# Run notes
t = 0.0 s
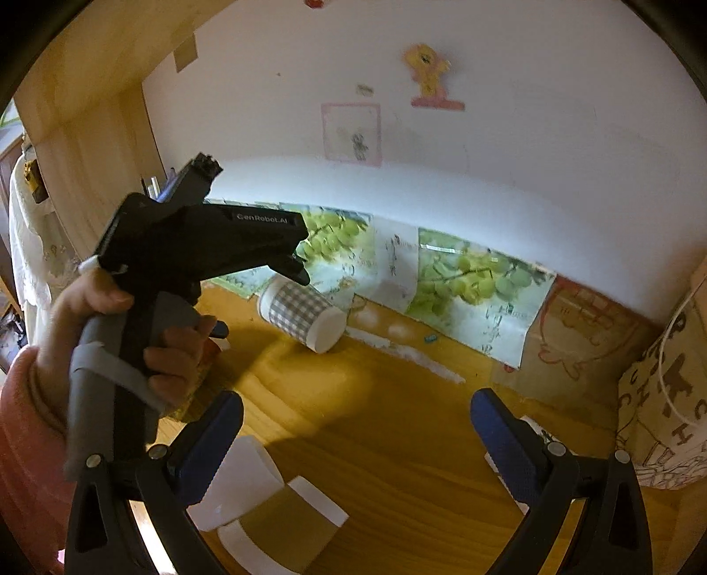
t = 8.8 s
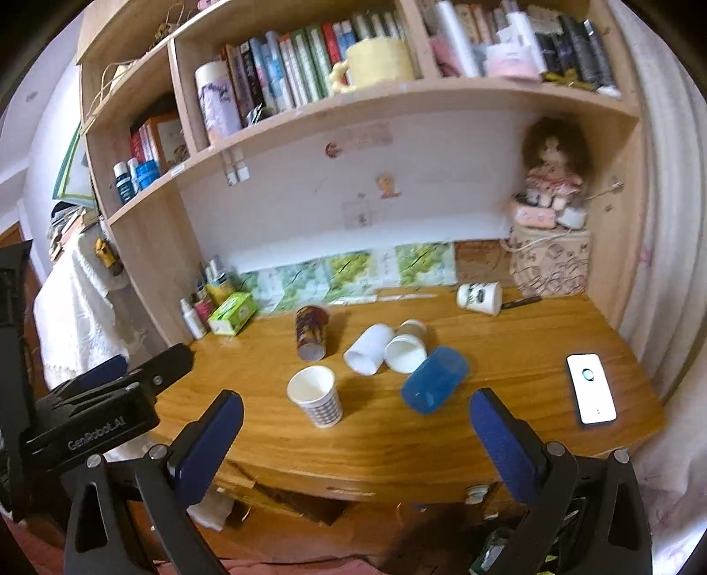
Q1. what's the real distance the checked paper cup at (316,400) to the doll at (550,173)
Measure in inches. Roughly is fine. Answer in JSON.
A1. {"answer_in": 25}

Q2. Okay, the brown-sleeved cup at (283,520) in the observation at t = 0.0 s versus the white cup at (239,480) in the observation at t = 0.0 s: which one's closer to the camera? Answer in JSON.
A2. {"answer": "brown-sleeved cup"}

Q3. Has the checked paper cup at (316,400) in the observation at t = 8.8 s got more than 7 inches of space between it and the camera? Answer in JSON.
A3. {"answer": true}

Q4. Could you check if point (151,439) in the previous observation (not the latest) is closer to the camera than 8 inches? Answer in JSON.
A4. {"answer": true}

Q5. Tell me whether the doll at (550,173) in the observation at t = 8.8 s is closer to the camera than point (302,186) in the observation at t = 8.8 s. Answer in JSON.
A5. {"answer": true}

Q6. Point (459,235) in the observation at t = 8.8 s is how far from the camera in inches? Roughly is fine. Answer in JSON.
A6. {"answer_in": 26}

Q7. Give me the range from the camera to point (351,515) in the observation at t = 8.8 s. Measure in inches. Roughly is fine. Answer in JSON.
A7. {"answer_in": 34}

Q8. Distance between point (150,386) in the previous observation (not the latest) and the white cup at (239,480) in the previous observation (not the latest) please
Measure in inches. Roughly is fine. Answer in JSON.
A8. {"answer_in": 5}

